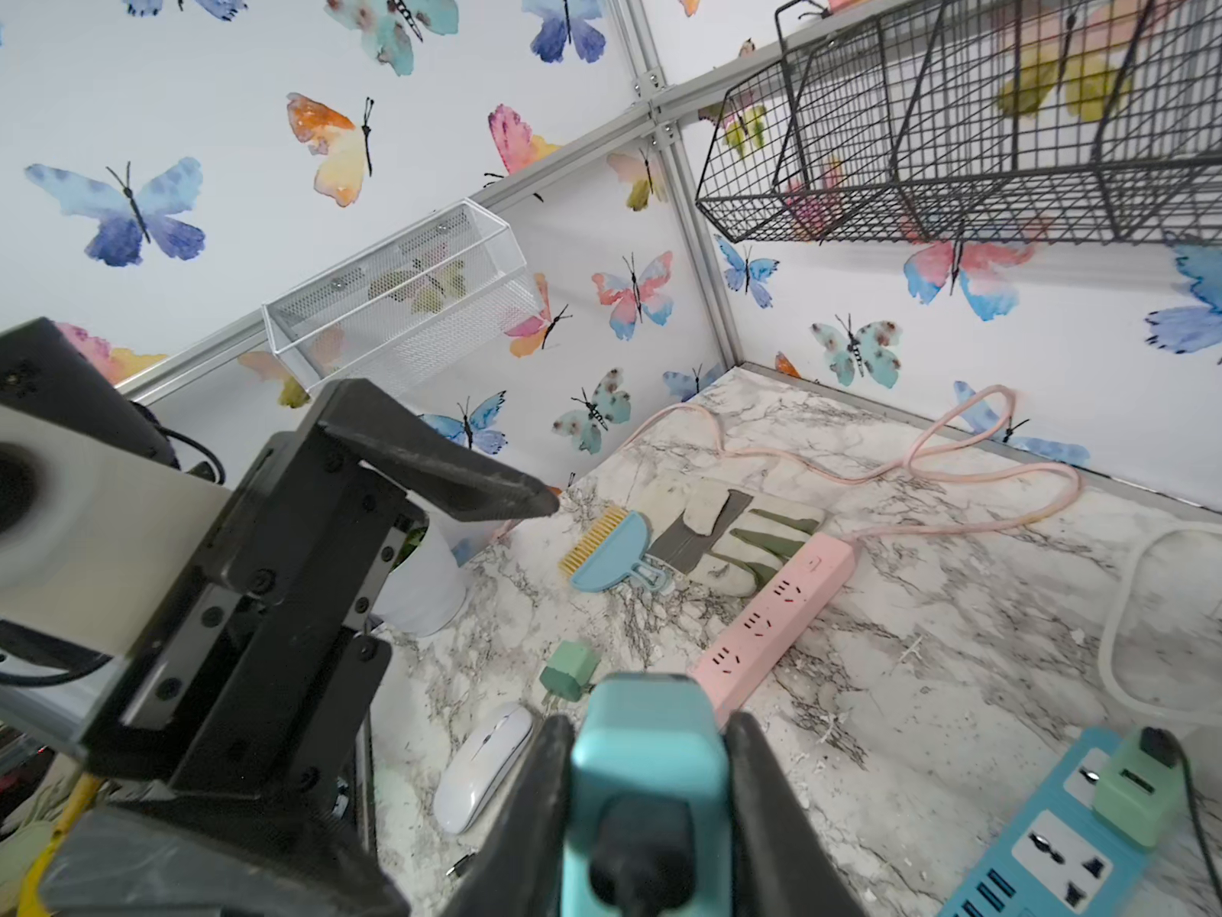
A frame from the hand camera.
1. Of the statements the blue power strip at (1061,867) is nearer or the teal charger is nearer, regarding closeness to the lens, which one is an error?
the blue power strip is nearer
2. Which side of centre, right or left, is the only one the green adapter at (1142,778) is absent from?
left
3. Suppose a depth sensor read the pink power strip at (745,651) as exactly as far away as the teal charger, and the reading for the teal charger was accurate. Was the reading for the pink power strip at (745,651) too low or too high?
too low
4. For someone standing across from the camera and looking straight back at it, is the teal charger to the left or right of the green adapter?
right
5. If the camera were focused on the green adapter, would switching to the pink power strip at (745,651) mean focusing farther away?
yes
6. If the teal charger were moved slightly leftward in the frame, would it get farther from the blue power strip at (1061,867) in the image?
yes
